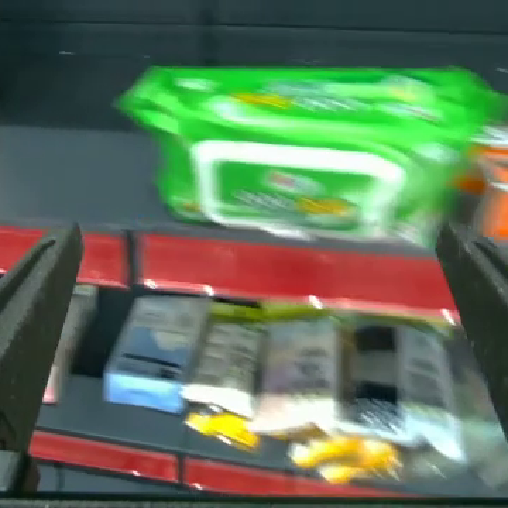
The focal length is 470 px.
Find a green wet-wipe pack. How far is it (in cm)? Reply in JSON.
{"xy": [315, 153], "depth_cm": 26.3}
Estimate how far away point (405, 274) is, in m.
0.32
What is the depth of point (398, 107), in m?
0.27
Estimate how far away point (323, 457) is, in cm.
60.2
